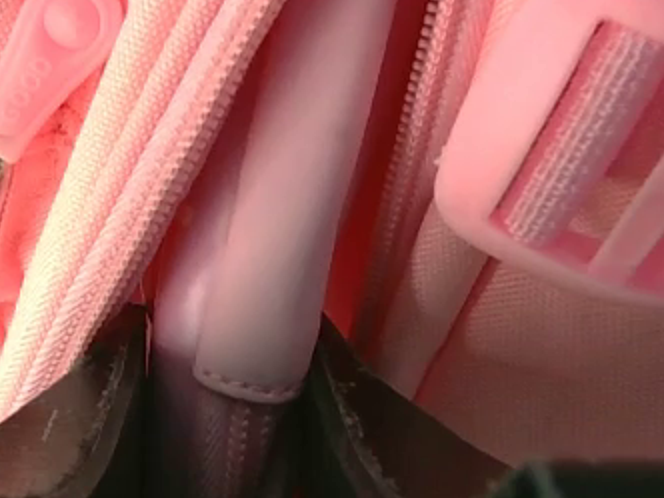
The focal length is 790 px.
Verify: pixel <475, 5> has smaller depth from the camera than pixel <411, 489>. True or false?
false

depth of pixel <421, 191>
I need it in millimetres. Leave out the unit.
113

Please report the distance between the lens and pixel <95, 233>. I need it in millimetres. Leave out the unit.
108

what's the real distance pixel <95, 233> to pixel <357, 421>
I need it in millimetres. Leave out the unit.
45

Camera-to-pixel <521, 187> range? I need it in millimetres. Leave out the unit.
102

